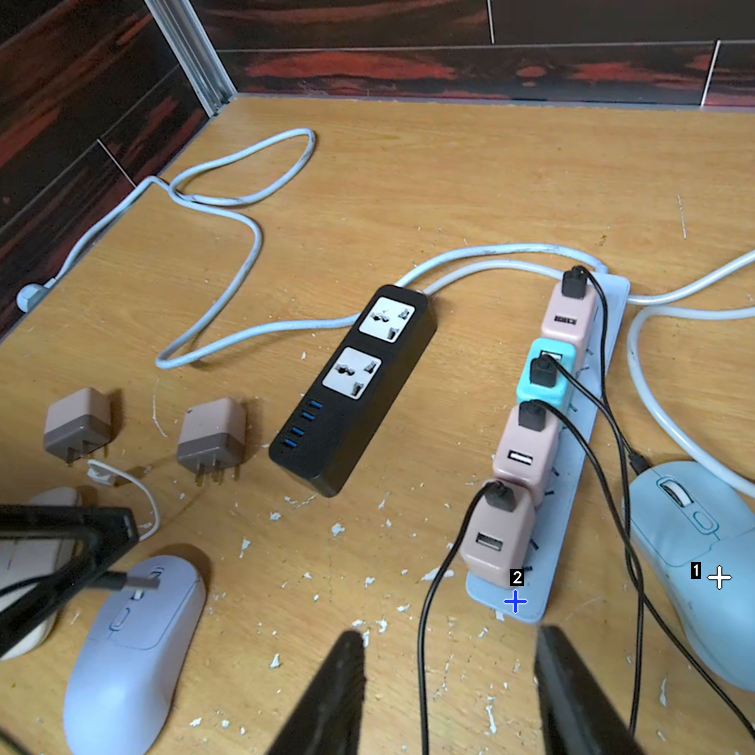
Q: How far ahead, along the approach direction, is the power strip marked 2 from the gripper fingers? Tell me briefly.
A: 104 mm or so.
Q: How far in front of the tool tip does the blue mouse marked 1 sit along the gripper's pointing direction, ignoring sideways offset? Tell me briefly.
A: 97 mm more.
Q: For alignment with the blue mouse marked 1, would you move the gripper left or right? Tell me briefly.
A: Confirmed: right.
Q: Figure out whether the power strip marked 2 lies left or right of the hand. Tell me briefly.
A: Right, I think.
